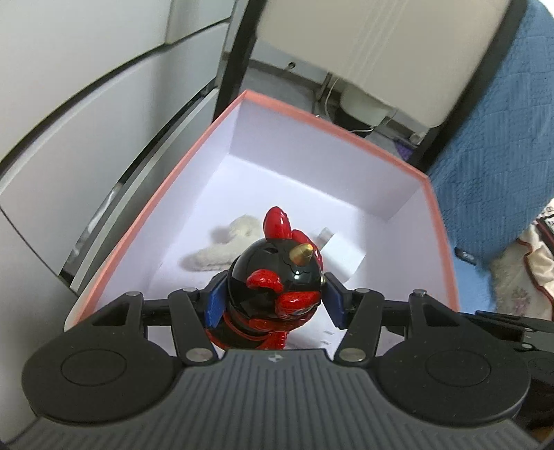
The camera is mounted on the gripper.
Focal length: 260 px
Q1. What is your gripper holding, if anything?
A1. A shiny red-and-black figurine

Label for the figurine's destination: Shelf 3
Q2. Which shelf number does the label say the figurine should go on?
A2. Shelf 3

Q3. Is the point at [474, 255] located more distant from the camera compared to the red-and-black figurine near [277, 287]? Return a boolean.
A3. True

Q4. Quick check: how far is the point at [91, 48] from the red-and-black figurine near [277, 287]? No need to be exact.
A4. Estimated: 32cm.

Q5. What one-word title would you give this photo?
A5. Grasp

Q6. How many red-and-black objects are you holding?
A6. One

